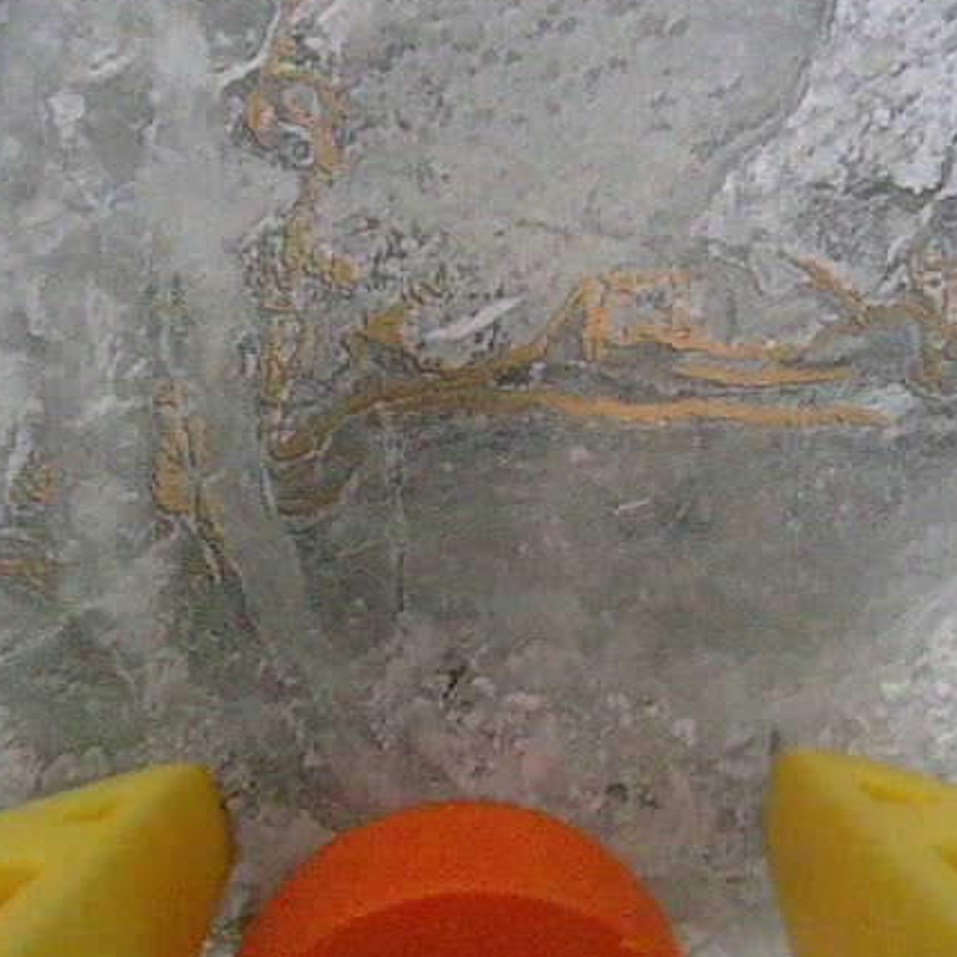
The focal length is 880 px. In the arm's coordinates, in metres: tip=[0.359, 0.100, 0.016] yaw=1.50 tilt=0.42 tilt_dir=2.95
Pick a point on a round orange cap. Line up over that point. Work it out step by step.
Round orange cap: at (458, 917)
Going straight down, the gripper lands at: (488, 800)
Error right in the image: about -0.004 m
Error up in the image: about -0.003 m
Image right, in the arm's axes = (cos(yaw), sin(yaw)) = (cos(1.50), sin(1.50)) = (0.071, 0.997)
Image up, in the arm's axes = (-sin(yaw), cos(yaw)) = (-0.997, 0.071)
Move = error right * image right + error up * image up = -0.004 * (0.071, 0.997) + (-0.003) * (-0.997, 0.071) = (0.003, -0.004) m
Target = tip + move = (0.359, 0.100) + (0.003, -0.004) = (0.362, 0.096) m
Length of the move = sqrt(0.003^2 + (-0.004)^2) = 0.005 m
Lined up before the move (within 0.02 m)? 0.005 < 0.02, so yes
